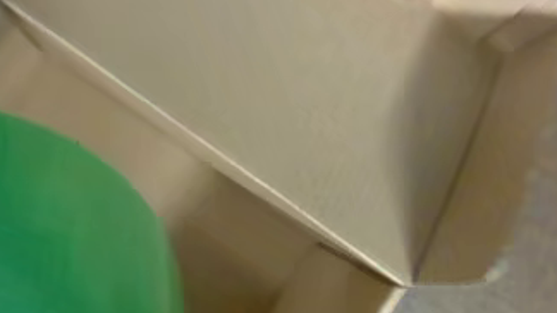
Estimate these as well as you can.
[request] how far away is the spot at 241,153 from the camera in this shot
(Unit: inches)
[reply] Approximately 9.0 inches.
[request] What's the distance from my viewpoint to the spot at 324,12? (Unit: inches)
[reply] Around 10.3 inches.
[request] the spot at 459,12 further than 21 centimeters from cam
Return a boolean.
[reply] True
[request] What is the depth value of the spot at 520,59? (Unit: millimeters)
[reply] That's 290 millimeters.
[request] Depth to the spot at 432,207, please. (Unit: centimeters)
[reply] 26.0 centimeters, roughly.
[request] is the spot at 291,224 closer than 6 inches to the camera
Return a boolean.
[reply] False
